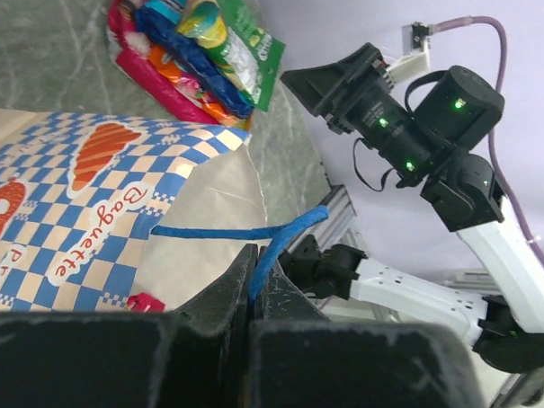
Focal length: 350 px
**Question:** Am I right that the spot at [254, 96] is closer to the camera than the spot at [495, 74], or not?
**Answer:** Yes.

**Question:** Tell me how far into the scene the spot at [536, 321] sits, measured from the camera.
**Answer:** 42.8 cm.

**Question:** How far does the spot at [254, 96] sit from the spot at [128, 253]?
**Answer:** 36.3 cm.

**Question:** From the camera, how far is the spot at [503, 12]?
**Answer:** 54.1 cm.

